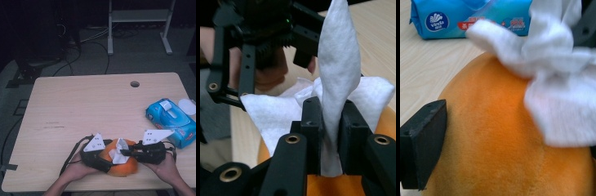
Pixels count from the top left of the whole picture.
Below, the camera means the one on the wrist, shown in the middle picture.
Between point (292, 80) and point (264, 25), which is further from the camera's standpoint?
point (292, 80)

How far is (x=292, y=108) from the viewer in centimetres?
10.1

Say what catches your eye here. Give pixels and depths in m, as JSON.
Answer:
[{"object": "wipe", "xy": [336, 82], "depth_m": 0.072}]

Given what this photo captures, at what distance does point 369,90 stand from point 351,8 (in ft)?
1.64

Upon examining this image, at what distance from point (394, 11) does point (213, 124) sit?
116.5 centimetres

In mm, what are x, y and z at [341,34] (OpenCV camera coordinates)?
(17, -24, 66)

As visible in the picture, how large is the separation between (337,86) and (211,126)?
126.1 centimetres

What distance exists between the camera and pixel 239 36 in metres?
0.15

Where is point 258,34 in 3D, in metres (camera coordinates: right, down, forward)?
(-0.033, -0.054, 0.152)

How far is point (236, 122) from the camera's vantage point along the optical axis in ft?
0.84

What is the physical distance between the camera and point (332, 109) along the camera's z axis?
0.247 feet

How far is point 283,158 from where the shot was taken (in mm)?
55

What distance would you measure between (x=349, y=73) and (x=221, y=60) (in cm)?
11.3

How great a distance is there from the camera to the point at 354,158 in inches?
2.75

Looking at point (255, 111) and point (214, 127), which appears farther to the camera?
point (214, 127)

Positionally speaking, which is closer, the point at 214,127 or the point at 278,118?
the point at 278,118

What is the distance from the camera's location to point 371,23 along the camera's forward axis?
41.8 centimetres

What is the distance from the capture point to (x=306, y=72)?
0.32 m
